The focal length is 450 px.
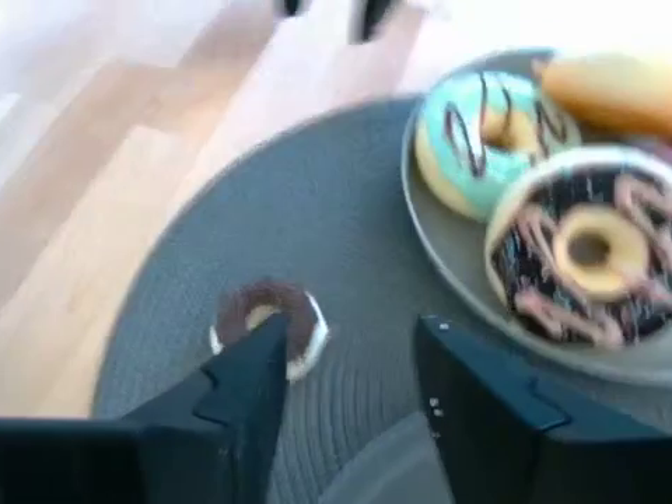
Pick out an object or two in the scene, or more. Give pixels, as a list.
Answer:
- dark brown mini donut (293, 311)

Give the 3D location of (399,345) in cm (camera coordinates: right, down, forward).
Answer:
(2.9, 4.3, 21.0)

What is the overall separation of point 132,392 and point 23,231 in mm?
112

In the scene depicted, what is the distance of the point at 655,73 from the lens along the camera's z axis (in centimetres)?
21.8

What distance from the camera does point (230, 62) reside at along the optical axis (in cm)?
29.6

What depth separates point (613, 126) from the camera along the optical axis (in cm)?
23.9

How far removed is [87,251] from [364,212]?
14.6 centimetres

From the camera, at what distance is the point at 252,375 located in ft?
0.243

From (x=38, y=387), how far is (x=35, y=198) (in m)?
0.107

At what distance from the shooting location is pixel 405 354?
20.8cm

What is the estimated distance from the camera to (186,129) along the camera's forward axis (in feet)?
0.873

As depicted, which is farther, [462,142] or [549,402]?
[462,142]

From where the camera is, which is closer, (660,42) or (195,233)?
(195,233)

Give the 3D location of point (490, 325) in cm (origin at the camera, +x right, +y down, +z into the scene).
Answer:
(7.2, 3.5, 21.9)

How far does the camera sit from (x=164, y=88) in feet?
0.924

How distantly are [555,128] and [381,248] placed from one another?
10.6 centimetres

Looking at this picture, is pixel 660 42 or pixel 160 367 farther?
pixel 660 42

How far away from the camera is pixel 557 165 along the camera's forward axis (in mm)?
192
